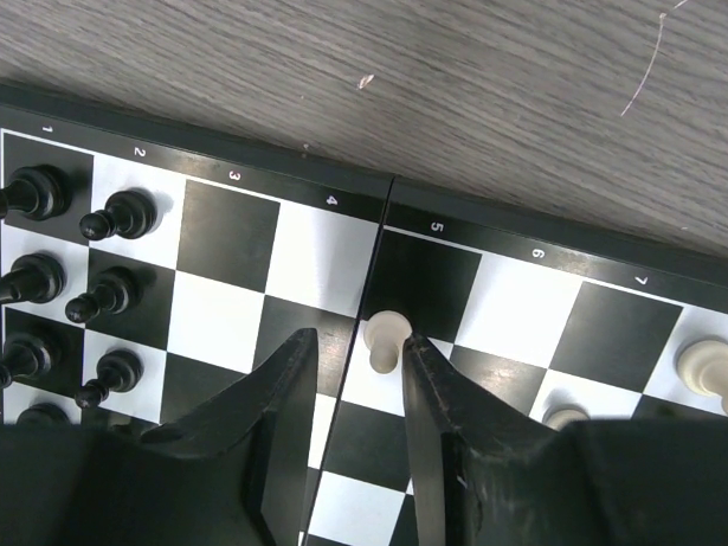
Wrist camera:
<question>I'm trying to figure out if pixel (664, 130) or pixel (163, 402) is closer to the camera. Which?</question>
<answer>Pixel (664, 130).</answer>
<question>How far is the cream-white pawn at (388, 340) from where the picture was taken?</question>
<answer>15.8 cm.</answer>
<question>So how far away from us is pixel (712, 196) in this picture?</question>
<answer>15.8 cm.</answer>
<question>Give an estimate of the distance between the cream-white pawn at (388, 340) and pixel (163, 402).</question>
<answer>9.2 cm.</answer>
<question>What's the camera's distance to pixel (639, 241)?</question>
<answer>15.7 cm.</answer>
